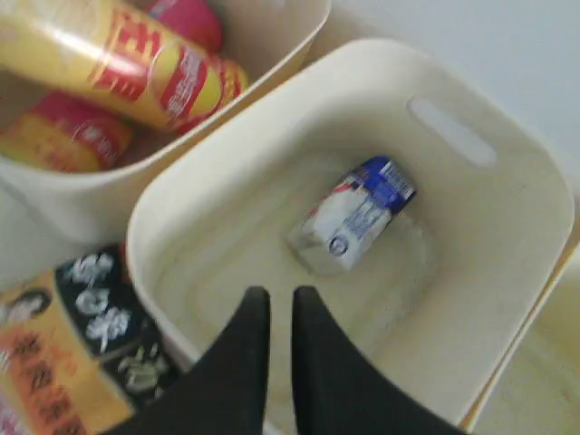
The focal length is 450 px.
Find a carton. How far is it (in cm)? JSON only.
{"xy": [356, 213], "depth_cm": 32.7}
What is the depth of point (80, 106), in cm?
28.9
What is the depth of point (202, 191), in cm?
25.9
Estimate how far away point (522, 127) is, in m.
0.288
